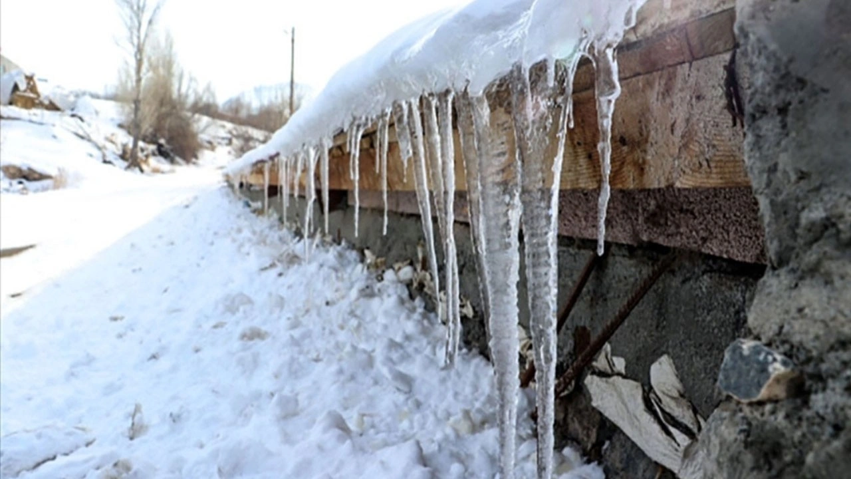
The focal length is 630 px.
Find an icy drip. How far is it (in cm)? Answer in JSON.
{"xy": [500, 267], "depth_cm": 105.7}
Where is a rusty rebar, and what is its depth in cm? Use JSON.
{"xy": [611, 326], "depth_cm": 119.4}
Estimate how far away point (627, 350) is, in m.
1.203
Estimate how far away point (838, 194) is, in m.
0.596
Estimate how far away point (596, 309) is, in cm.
130.9
